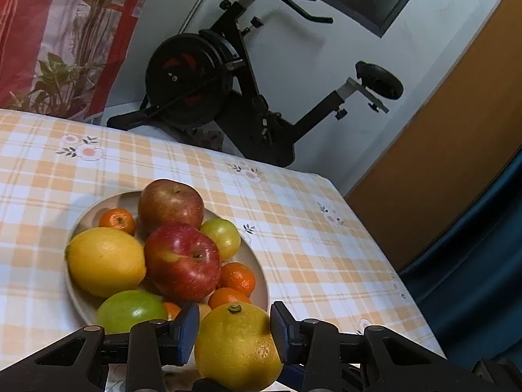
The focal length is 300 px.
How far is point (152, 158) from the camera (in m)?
0.402
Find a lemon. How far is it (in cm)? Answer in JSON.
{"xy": [105, 258], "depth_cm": 20.3}
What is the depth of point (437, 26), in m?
0.840
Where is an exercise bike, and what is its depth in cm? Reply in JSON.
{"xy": [191, 71], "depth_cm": 118.5}
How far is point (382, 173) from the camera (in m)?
0.809
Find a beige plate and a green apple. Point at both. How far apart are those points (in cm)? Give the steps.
Beige plate: at (85, 303), depth ~ 20.4 cm
Green apple: at (222, 231), depth ~ 29.7 cm
Offset across the image ~ 11.7 cm
Depth offset = 29.7 - 20.4 = 9.3 cm
Distance = sqrt(offset across the image**2 + depth offset**2) = sqrt(11.7**2 + 9.3**2) = 14.9 cm
